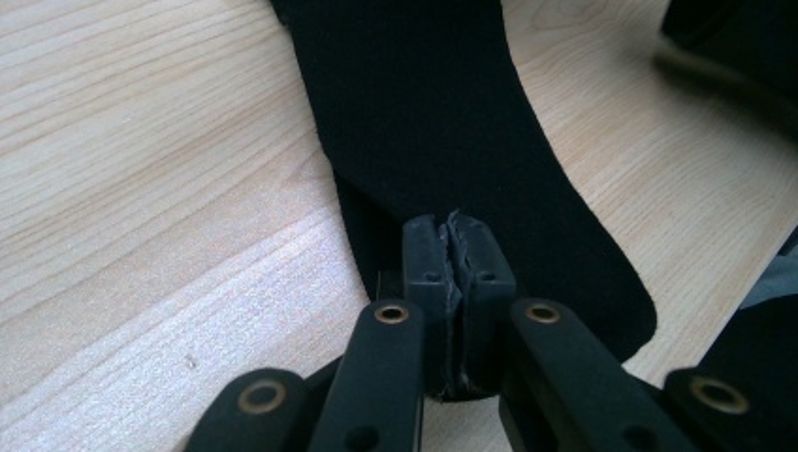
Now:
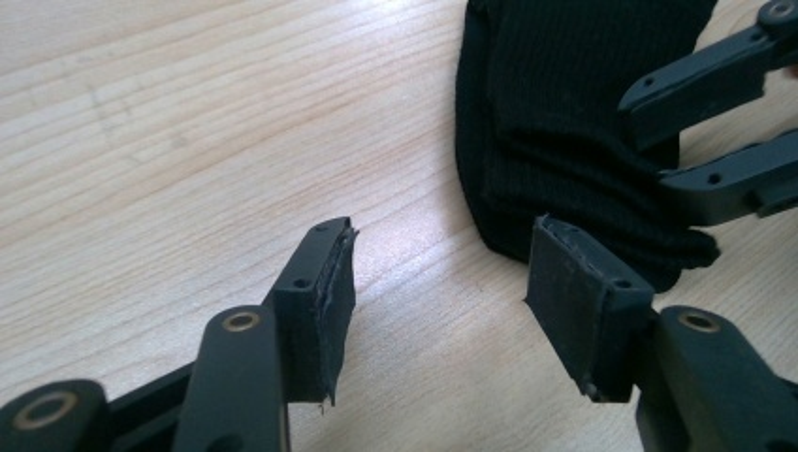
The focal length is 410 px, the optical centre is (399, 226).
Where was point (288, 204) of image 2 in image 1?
out of view
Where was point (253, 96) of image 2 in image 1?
out of view
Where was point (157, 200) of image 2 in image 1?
out of view
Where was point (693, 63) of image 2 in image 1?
moved
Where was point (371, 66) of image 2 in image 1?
[84, 83]
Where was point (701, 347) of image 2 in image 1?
on the gripper
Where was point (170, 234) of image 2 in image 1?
out of view
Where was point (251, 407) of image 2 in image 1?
on the gripper
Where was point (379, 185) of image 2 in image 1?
[73, 243]
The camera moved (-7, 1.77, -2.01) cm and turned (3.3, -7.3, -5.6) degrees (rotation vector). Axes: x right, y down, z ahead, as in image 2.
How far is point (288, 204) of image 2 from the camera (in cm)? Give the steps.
In image 1: out of view, so can't triangulate
Depth ≈ 13.9 cm
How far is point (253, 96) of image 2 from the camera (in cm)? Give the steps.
In image 1: out of view, so can't triangulate
Depth ≈ 15.7 cm
